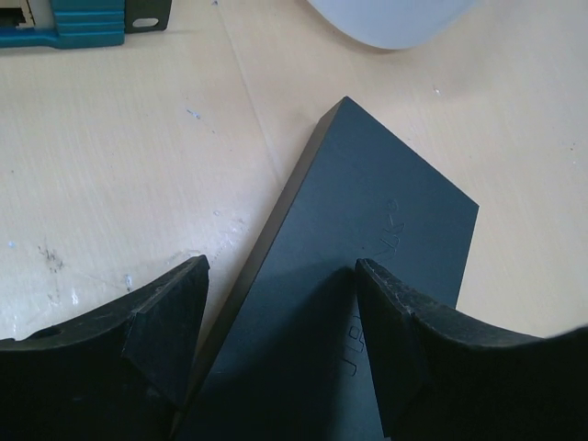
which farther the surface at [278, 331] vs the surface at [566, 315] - the surface at [566, 315]
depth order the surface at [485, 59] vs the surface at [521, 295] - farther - the surface at [485, 59]
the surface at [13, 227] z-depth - 127 mm
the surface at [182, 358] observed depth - 116 mm
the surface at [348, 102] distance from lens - 174 mm
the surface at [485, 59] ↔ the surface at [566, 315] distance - 201 mm
